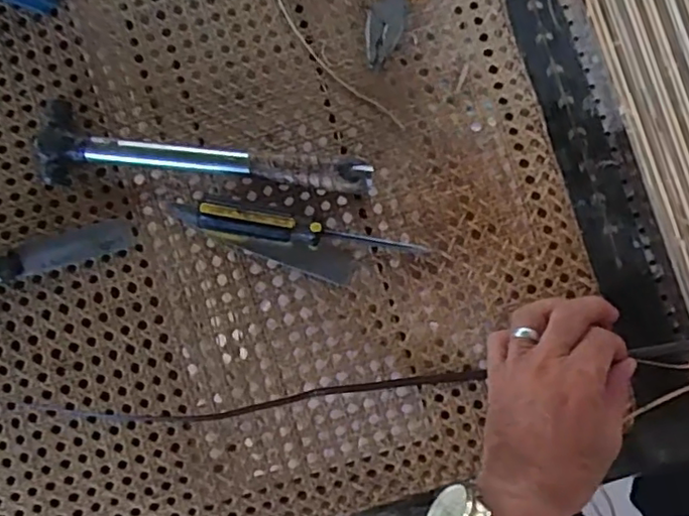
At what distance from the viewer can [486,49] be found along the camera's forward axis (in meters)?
0.474

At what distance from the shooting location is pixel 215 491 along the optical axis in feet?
1.461

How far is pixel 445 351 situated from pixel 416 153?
146mm

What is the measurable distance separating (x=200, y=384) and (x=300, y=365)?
7.3 cm

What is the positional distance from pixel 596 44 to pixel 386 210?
0.201m

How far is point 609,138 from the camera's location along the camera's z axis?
468mm

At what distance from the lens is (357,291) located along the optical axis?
0.457 m

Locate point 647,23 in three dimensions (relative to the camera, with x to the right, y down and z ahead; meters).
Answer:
(0.223, -0.173, 0.467)

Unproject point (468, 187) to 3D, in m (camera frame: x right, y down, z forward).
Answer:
(0.091, -0.051, 0.464)

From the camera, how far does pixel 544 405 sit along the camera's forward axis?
1.272 feet

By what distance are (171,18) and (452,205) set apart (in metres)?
0.251

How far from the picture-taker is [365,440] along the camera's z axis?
1.474 ft

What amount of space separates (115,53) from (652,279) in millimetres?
431

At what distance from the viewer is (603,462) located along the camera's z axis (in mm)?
388

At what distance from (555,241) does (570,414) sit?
13.6 cm

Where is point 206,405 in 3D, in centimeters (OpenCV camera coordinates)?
(-9.9, 10.6, 45.2)

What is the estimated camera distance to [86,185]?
18.29 inches

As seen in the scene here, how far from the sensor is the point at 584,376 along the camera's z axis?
1.274 ft
